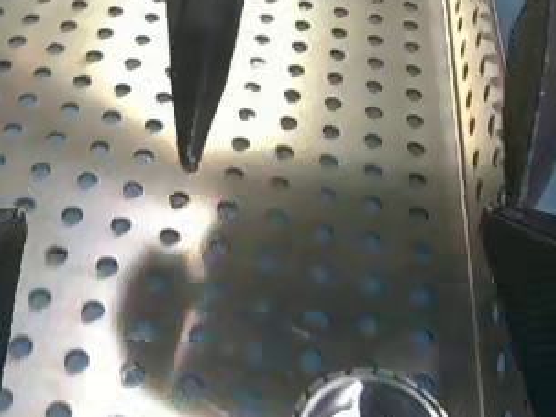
farther from lens, the spot at pixel [450, 162] or the spot at pixel [39, 272] ... The spot at pixel [450, 162]
farther from camera (the spot at pixel [474, 364] vs the spot at pixel [261, 120]) ... The spot at pixel [261, 120]
the spot at pixel [123, 223] depth ... 0.212 m
sensor-to-spot at pixel [169, 340] distance ... 0.187 m
the spot at pixel [63, 383] z distance from camera ... 0.175 m
range the spot at pixel [39, 272] to the spot at pixel [450, 162] ... 0.142 m
Euclidean the spot at pixel [474, 364]–the spot at pixel [63, 383] ... 0.109 m
